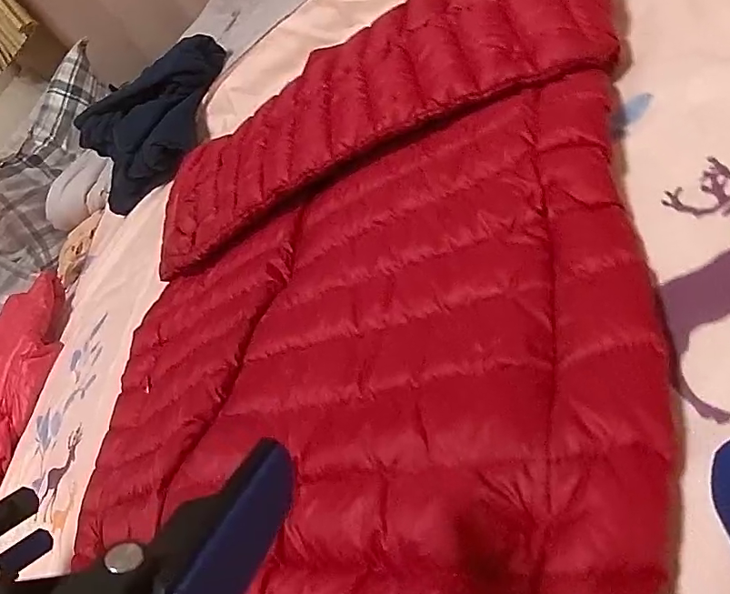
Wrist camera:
### the depth at the spot at pixel x=318, y=564 (cm)?
It's roughly 18.3 centimetres from the lens.

### How far from the camera would you say the spot at pixel x=70, y=468 is (cm)?
It's roughly 51.0 centimetres from the lens.

### Say whether the spot at pixel x=364, y=266 is located less than 10 centimetres from the camera that shot this.
no

### Which has more distance from the camera: the spot at pixel x=409, y=478 or the spot at pixel x=234, y=226?
Looks like the spot at pixel x=234, y=226.

### Where along the depth axis is the spot at pixel x=336, y=503, counting from the camera (cm)?
I'd estimate 18.4 centimetres.

